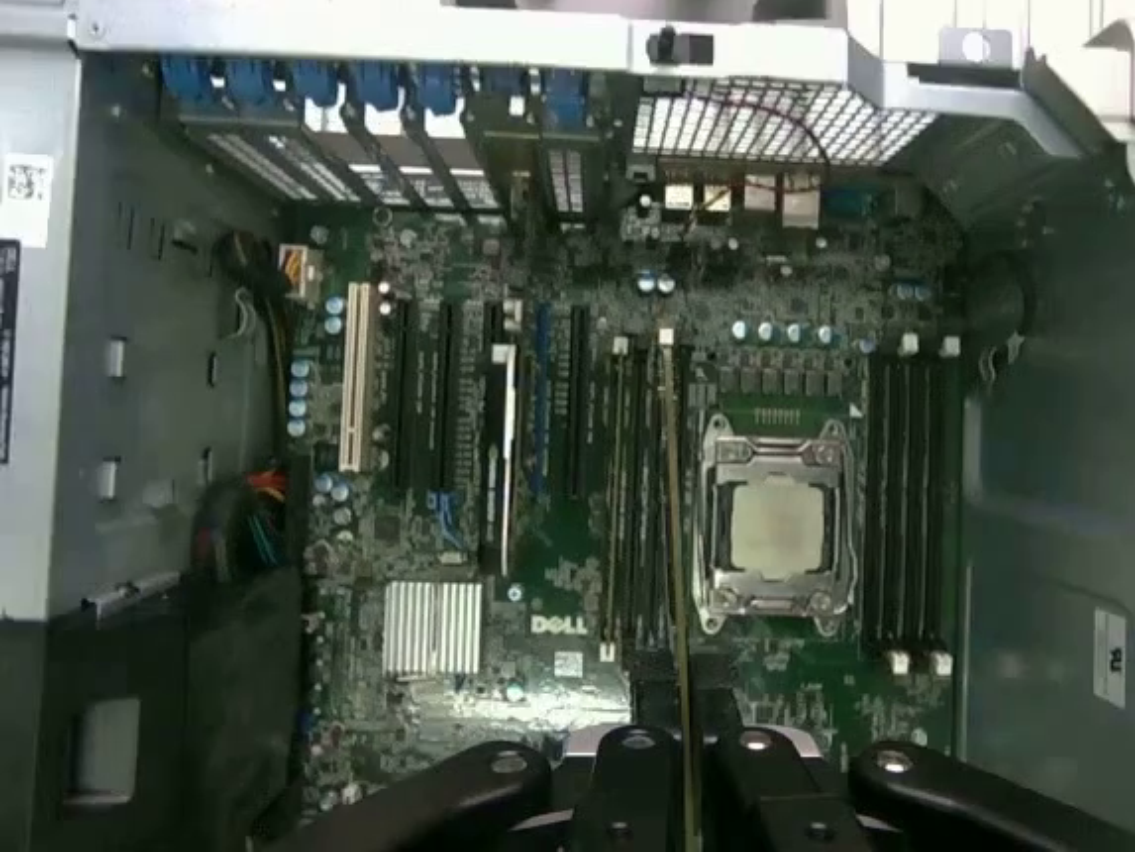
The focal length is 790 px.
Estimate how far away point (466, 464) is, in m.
0.37
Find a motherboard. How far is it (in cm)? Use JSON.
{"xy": [591, 417], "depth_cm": 37.3}
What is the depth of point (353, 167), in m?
0.31
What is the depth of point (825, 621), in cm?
37.4
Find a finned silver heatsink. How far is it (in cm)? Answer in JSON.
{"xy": [428, 615], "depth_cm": 35.9}
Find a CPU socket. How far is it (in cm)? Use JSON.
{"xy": [773, 516], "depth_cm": 36.9}
